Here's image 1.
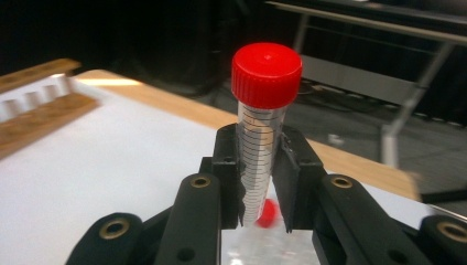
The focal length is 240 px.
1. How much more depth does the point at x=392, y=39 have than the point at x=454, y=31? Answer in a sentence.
My estimate is 78 centimeters.
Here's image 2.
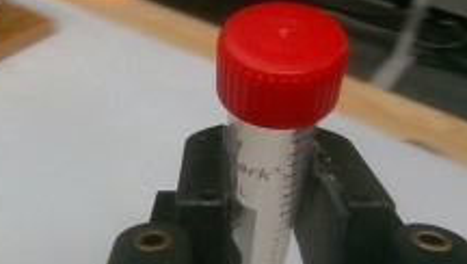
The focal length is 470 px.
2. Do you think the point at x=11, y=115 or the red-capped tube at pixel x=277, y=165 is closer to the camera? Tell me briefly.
Should be the red-capped tube at pixel x=277, y=165.
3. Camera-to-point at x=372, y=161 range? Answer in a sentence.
I'd estimate 37 centimeters.
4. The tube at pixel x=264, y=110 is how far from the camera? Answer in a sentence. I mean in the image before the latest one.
The depth is 7 centimeters.
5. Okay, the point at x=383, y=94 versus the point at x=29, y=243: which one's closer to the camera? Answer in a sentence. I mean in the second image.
I'd say the point at x=29, y=243.
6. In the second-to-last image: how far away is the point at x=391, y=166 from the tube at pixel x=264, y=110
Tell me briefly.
Close to 155 centimeters.
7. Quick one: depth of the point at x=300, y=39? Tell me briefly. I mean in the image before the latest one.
Looks like 152 centimeters.
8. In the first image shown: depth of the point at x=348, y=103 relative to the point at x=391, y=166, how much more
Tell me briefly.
Looks like 63 centimeters.
